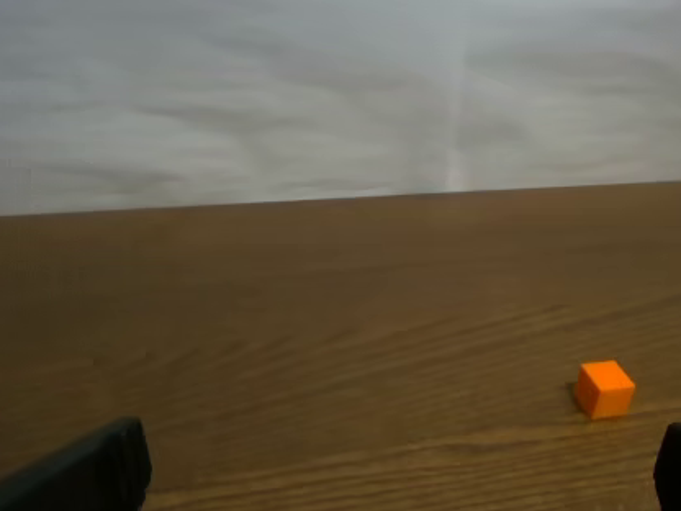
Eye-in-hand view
Of the pale wall at x=408, y=63 and the orange cube at x=604, y=388, which has the smaller depth?
=> orange cube
Of the surface at x=20, y=418 and the surface at x=680, y=433, which has the smaller depth?
=> surface at x=680, y=433
Of the surface at x=374, y=423 and the surface at x=624, y=336, which has the smaller depth?
=> surface at x=374, y=423
Of the surface at x=256, y=416 and the surface at x=539, y=135, which has the smaller depth?
=> surface at x=256, y=416
